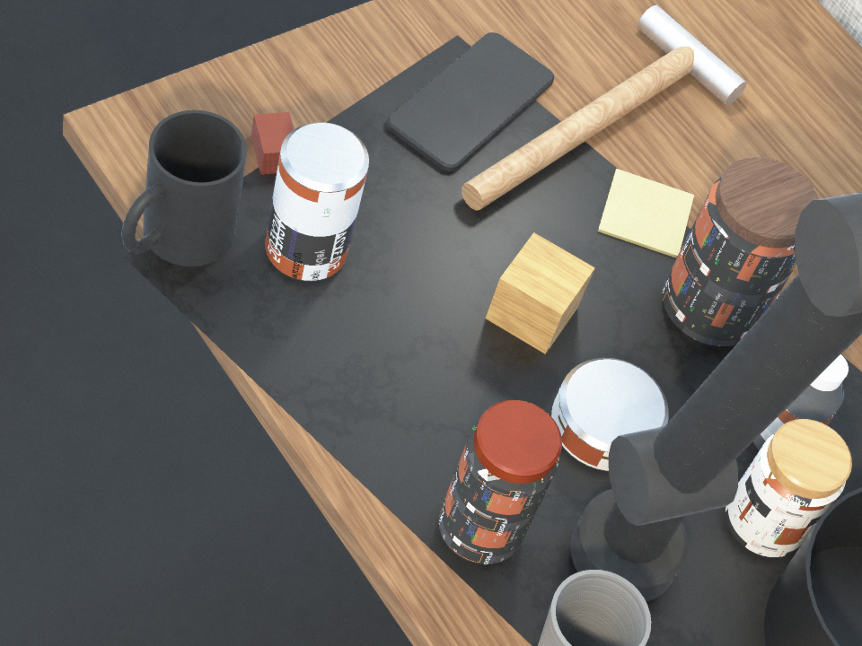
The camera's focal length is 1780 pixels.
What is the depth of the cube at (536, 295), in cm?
140.2
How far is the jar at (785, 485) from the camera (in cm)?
126.3
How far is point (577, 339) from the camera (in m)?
1.416
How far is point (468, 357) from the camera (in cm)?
138.7
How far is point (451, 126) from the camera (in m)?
1.506
